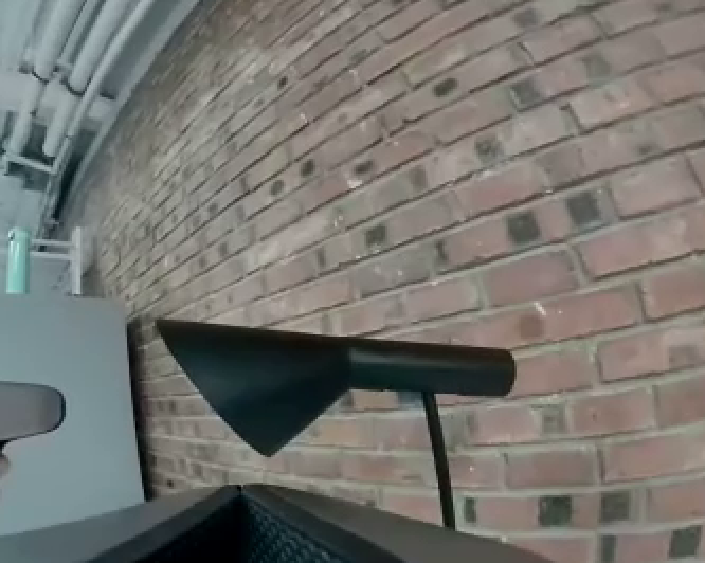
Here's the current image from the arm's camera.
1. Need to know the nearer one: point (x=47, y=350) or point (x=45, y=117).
Point (x=47, y=350)
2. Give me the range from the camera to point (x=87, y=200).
Roughly 130.0cm
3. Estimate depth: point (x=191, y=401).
Roughly 68.4cm
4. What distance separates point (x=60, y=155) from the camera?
Roughly 116.7cm
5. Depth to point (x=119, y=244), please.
Roughly 100.3cm
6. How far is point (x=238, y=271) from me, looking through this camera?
Roughly 65.0cm
